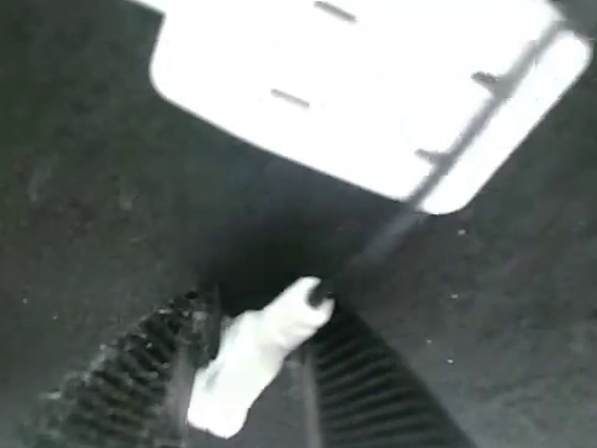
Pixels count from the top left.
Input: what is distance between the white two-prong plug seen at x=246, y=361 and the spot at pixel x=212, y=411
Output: 0.6 in
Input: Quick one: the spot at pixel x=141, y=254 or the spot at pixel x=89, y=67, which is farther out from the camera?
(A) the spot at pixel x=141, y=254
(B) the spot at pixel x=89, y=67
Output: A
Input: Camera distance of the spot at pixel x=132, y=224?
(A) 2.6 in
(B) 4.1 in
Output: B
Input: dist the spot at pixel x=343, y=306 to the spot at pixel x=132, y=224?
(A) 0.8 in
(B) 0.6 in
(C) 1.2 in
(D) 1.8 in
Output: D
